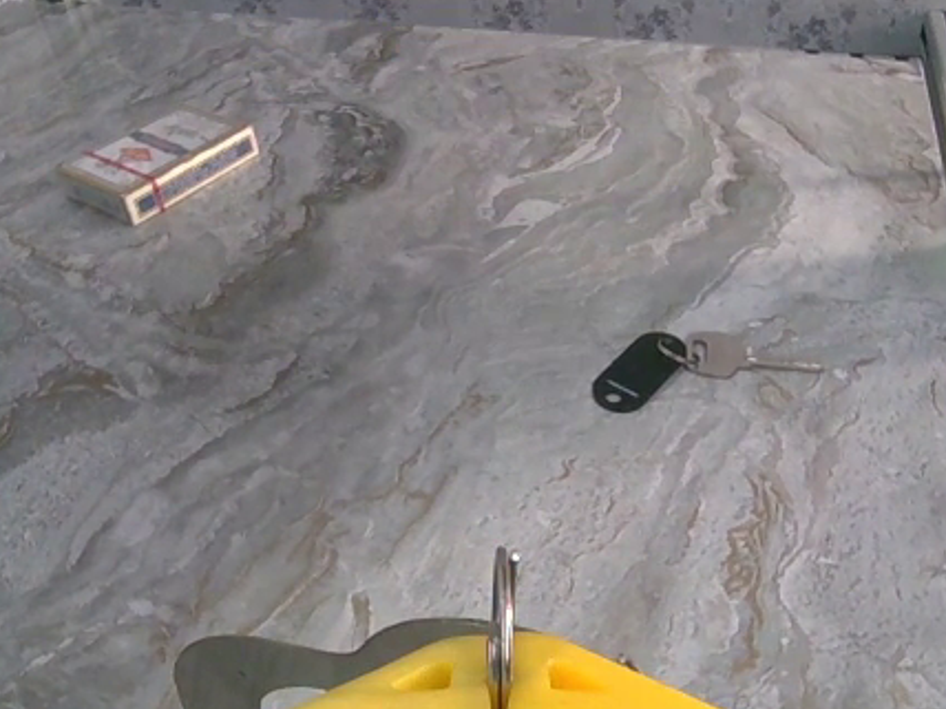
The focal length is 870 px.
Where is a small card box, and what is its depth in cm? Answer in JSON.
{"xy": [162, 164], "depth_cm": 45.2}
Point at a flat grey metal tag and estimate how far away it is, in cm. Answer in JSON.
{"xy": [261, 676], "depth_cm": 25.5}
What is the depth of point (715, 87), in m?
0.532
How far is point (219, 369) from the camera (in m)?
0.357
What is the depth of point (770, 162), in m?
0.461
